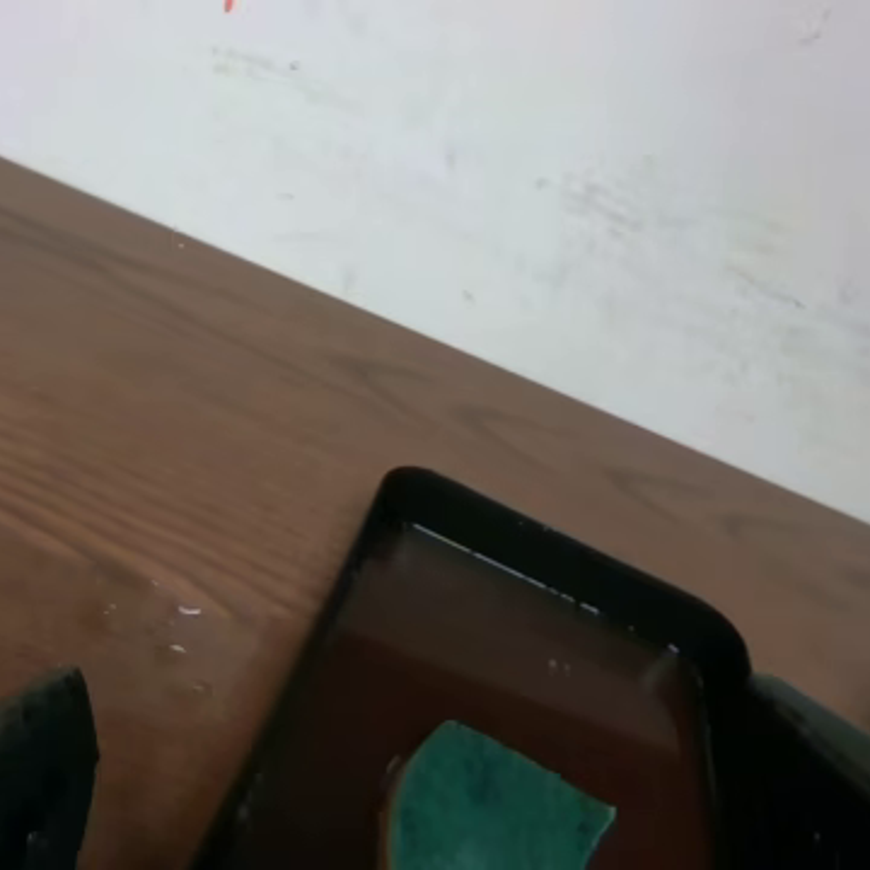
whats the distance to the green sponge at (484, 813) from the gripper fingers Roughly 0.192 m.
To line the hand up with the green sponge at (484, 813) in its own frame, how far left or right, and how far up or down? Right by 0.025 m, then down by 0.157 m.
